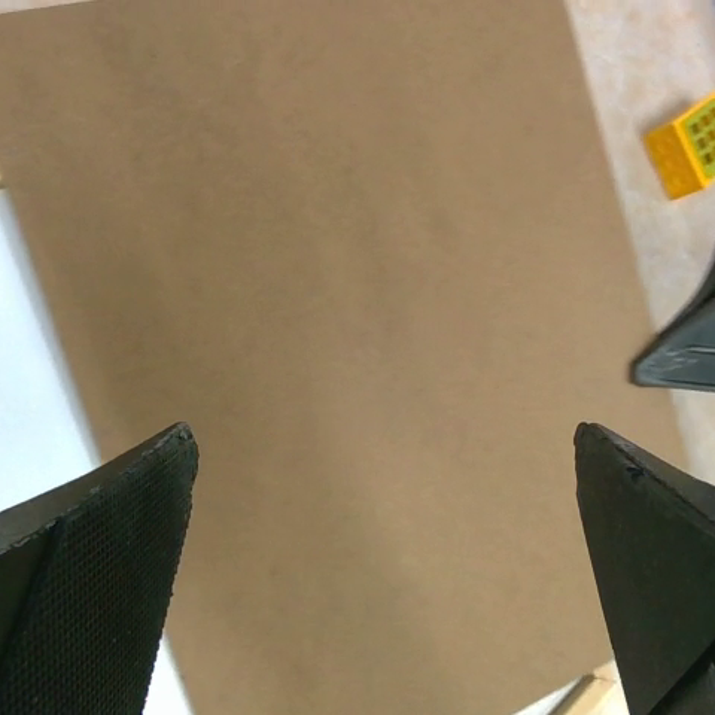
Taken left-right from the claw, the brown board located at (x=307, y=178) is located 4.5 cm left.
